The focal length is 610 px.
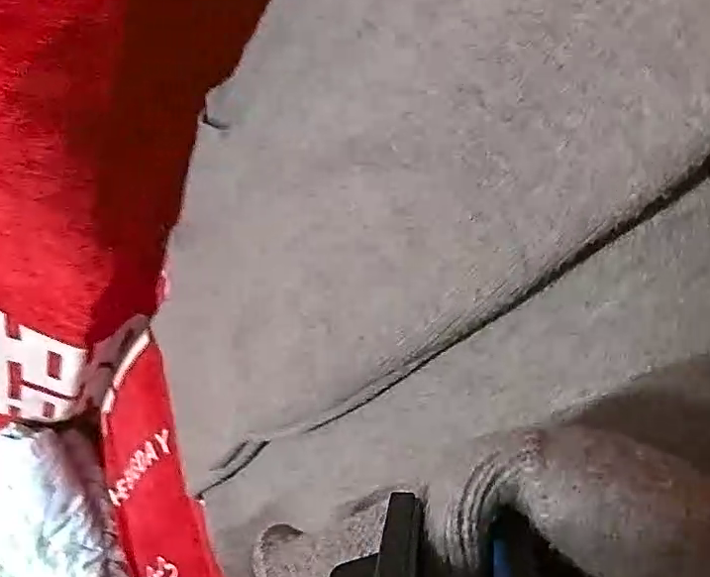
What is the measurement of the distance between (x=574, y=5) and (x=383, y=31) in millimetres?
82

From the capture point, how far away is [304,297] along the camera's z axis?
24.0cm

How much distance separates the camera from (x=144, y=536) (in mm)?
754

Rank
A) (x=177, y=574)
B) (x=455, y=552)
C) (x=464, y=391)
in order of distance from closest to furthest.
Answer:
(x=455, y=552) < (x=464, y=391) < (x=177, y=574)

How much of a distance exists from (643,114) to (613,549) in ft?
0.285

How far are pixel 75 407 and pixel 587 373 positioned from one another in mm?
878

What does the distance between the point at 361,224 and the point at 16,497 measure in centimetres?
95.1

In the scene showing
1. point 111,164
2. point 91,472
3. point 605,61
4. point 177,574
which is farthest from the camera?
point 91,472

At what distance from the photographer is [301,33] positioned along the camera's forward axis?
259 mm

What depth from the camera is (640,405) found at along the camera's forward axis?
12.3 cm

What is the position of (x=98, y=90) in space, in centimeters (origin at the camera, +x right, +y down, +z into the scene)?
(-15.5, -12.0, 32.9)

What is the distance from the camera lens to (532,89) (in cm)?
14.0

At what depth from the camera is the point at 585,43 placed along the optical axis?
0.126 metres

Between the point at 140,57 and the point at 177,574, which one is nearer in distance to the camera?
the point at 140,57

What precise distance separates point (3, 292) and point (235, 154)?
39.7 centimetres

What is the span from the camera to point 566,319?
0.463 feet

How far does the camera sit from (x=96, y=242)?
0.475 metres

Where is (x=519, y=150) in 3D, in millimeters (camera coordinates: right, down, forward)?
(39, -35, 144)

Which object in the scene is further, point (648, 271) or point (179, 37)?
point (179, 37)

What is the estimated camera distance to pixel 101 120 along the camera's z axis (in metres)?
0.354

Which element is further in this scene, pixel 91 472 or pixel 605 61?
pixel 91 472

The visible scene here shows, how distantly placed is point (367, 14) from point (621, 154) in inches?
4.91

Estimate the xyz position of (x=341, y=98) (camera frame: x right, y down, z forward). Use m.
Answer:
(-0.007, -0.070, 0.219)
